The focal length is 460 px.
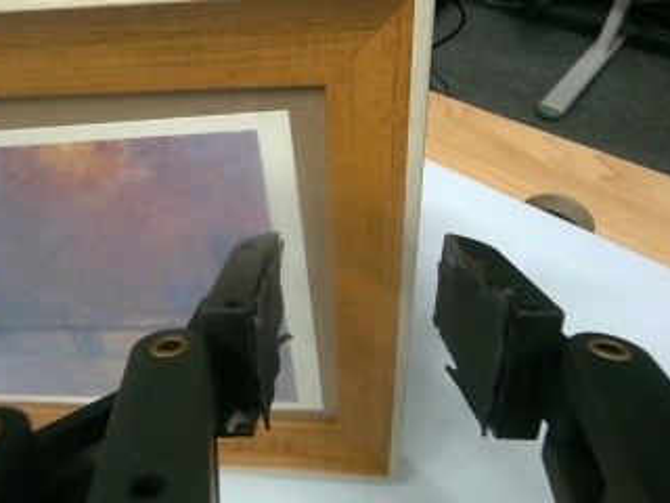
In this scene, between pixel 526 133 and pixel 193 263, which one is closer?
pixel 193 263

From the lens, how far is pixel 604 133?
4.164ft

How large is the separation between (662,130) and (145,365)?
154.5cm

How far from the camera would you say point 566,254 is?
28.6cm

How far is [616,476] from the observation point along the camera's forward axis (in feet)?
0.163

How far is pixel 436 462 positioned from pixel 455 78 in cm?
143.2

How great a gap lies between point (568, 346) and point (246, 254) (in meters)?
0.057

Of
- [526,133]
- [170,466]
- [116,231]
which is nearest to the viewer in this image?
[170,466]

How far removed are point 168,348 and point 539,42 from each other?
5.850 feet

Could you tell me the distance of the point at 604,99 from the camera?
135.2 cm

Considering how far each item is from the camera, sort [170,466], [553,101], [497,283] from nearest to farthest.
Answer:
[170,466], [497,283], [553,101]

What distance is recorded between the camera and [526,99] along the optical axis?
4.495 ft

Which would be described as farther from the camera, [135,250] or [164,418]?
[135,250]

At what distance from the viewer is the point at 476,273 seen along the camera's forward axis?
0.087 m

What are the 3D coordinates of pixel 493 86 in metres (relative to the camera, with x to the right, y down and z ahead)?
(0.485, -0.506, 1.416)

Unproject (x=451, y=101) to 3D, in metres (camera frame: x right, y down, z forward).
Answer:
(0.104, -0.134, 0.412)

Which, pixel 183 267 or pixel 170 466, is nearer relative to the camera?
pixel 170 466

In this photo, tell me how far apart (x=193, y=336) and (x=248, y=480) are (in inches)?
7.13

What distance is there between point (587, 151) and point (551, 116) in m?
1.068

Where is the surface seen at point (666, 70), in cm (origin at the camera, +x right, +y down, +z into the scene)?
(100.8, -55.1, 141.8)

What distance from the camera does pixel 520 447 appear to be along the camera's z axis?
0.222 metres

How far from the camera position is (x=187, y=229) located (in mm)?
125

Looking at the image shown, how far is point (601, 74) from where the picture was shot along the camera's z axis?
1422mm
